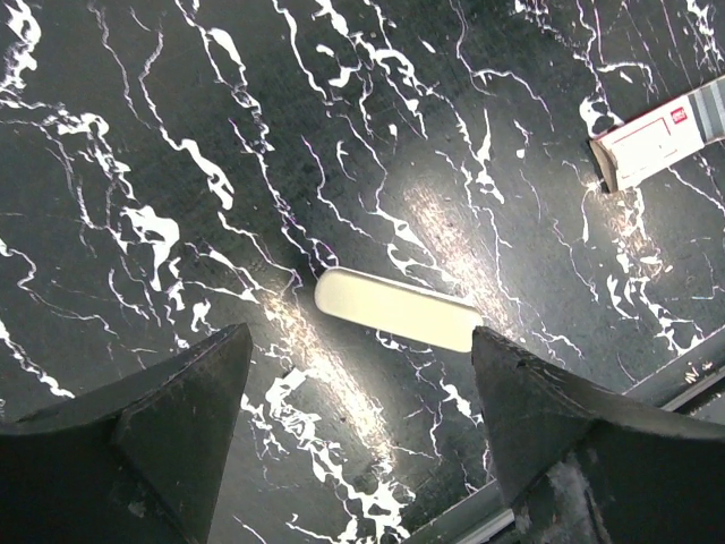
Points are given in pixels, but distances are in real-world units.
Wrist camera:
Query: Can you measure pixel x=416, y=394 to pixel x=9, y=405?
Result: 11.1 inches
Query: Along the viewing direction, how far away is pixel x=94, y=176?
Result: 11.4 inches
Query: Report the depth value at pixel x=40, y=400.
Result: 11.9 inches
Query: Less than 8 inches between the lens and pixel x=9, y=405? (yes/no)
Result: No
